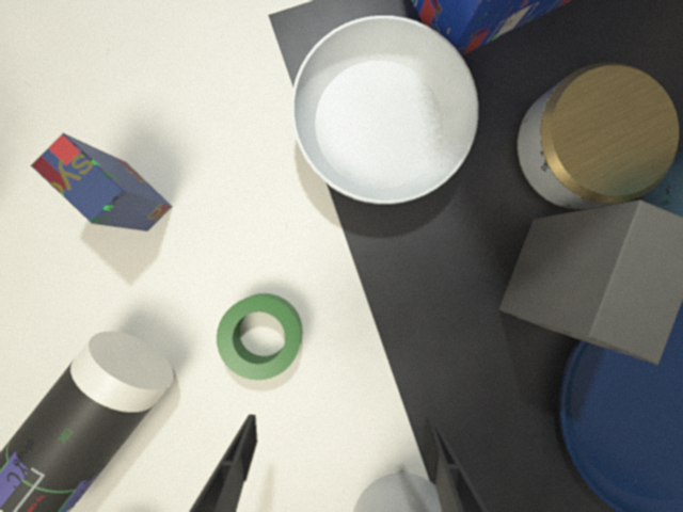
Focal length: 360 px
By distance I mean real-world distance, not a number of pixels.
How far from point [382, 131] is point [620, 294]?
roughly 157 millimetres
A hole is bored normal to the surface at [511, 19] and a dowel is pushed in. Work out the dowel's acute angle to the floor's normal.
roughly 90°
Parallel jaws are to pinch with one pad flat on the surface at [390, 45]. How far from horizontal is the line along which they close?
roughly 35°
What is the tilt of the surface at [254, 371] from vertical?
roughly 90°
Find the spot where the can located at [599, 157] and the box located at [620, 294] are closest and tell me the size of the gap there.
roughly 14 millimetres
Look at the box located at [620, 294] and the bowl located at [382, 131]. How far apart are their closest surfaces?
roughly 68 millimetres
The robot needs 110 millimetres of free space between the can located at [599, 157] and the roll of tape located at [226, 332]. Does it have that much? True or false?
true
